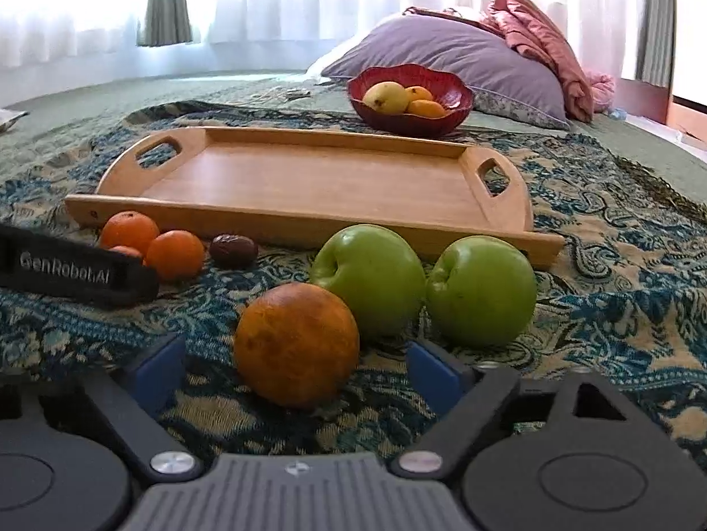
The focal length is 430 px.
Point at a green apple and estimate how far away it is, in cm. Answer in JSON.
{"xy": [365, 264], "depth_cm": 18.8}
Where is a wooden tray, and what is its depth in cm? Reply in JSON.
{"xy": [276, 186], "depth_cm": 37.5}
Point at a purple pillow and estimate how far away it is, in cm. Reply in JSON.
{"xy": [511, 86], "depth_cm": 87.4}
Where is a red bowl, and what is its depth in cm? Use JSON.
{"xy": [445, 86], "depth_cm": 69.4}
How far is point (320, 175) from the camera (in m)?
0.402
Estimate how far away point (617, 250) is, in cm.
28.5
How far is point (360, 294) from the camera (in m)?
0.184
